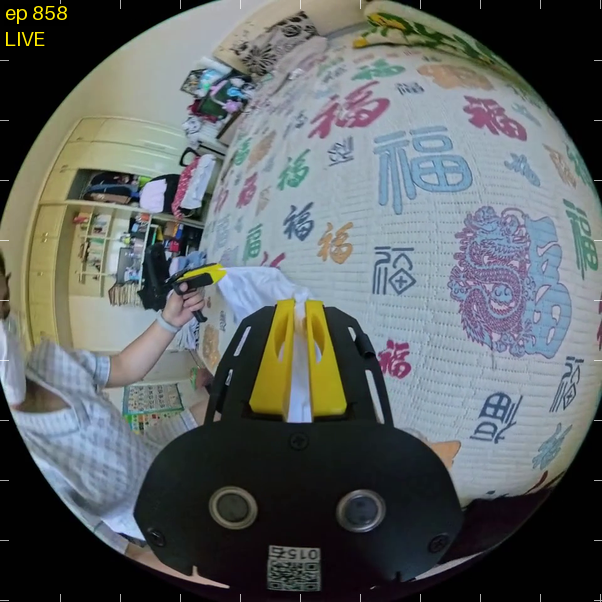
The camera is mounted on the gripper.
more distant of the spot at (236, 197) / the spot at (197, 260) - The spot at (197, 260)
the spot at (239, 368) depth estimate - 7.2 centimetres
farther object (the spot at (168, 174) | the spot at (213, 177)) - The spot at (213, 177)
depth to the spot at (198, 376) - 157.4 centimetres
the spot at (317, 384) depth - 6.7 centimetres
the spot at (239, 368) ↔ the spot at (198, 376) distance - 197.4 centimetres
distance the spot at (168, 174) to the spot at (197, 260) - 126.9 centimetres
